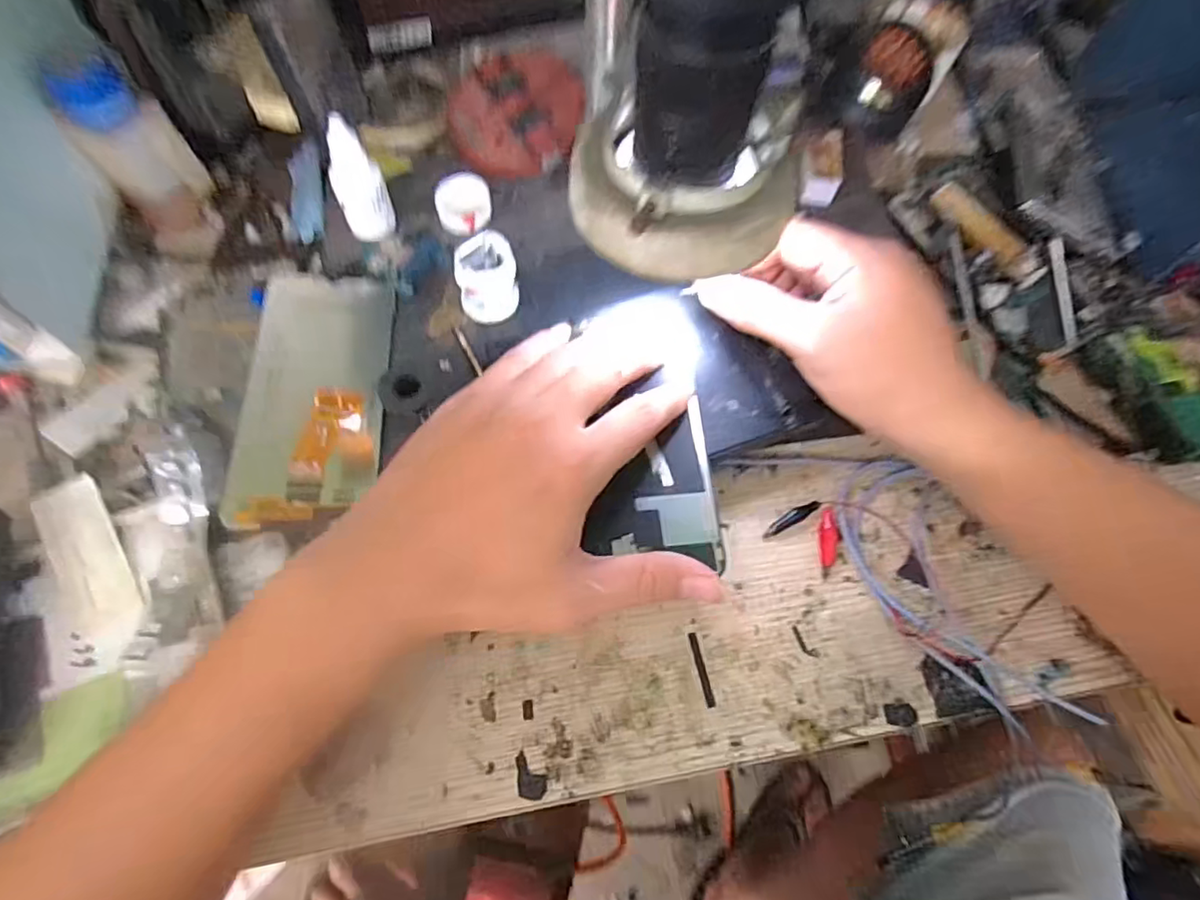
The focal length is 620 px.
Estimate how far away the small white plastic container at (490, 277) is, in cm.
36.5
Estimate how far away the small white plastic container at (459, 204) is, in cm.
40.3
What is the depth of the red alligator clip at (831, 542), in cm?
34.2
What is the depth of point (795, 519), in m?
0.345
